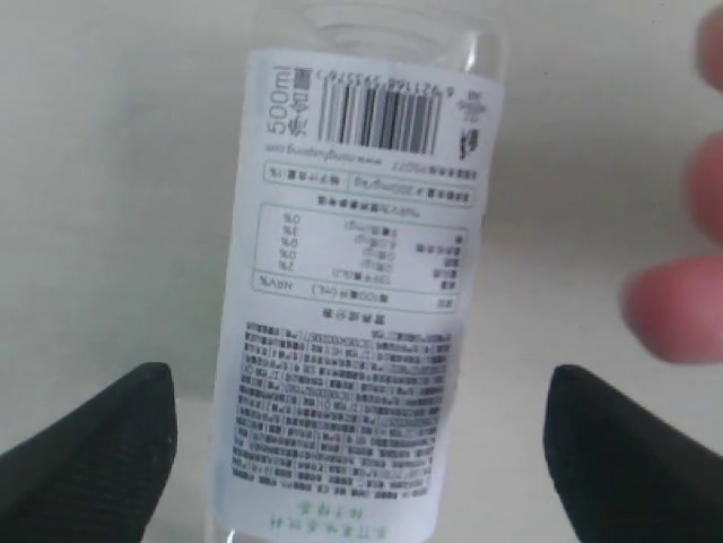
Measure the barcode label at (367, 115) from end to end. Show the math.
Real span ≈ 2.5 cm
Opposite edges: (320, 109), (438, 124)
Apparent span = √((438 − 320)² + (124 − 109)²) = 119 px
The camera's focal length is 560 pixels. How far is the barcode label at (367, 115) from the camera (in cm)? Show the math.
Distance = focal length × real span ÷ apparent span = 560 × 2.5 ÷ 119 = 11.8 cm
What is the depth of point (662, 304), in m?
0.08
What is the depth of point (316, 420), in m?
0.13
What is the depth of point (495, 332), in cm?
19.0
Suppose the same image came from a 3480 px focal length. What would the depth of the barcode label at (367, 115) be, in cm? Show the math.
Distance = focal length × real span ÷ apparent span = 3480 × 2.5 ÷ 119 = 73.1 cm
